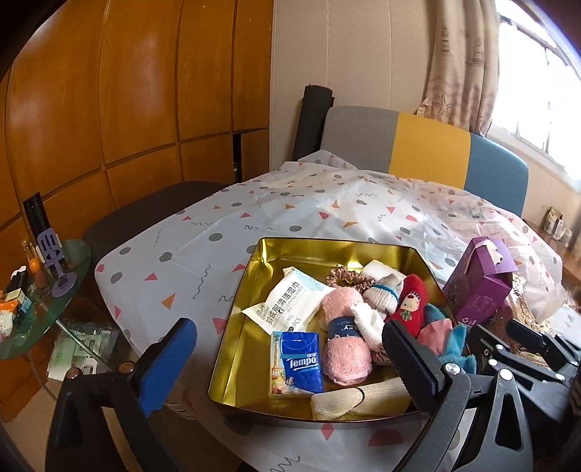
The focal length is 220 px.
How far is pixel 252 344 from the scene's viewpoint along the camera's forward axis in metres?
0.259

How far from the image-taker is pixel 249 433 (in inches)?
6.58

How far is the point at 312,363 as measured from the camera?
206mm

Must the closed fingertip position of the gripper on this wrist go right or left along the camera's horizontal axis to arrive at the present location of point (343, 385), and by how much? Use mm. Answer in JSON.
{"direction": "right", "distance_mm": 57}

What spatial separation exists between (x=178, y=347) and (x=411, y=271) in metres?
0.379

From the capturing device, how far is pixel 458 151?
717mm

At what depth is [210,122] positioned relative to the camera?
97.1cm

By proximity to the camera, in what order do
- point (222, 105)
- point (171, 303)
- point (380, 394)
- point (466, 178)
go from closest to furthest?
point (380, 394) < point (171, 303) < point (466, 178) < point (222, 105)

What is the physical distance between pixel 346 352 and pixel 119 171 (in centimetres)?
94.7

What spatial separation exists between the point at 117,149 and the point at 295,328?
0.901m

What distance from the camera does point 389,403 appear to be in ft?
0.535

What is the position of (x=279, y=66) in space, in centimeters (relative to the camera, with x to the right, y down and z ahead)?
(-6.3, -127.0, 112.2)

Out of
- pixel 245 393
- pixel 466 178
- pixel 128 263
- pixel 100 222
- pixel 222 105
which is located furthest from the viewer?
pixel 222 105

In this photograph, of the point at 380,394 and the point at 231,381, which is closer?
the point at 380,394

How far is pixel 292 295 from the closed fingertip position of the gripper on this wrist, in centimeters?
14.9

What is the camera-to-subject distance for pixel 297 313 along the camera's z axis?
26.6 centimetres

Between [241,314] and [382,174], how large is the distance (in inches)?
34.97

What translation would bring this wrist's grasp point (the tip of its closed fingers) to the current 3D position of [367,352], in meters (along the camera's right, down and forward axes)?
(0.085, 0.071, 0.083)

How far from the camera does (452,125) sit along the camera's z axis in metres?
0.725

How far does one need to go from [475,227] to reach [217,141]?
1.254 metres

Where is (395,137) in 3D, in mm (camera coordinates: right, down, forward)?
(503, -544, 856)

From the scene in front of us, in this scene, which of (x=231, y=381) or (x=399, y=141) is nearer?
(x=231, y=381)

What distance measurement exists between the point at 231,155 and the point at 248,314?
1.170 meters

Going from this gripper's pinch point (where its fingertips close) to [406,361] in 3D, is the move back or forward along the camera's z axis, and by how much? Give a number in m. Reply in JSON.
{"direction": "back", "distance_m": 0.053}

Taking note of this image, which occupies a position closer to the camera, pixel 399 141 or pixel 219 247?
pixel 219 247

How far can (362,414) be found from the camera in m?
0.164

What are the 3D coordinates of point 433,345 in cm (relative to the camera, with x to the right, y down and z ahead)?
(16.6, 10.6, 20.2)
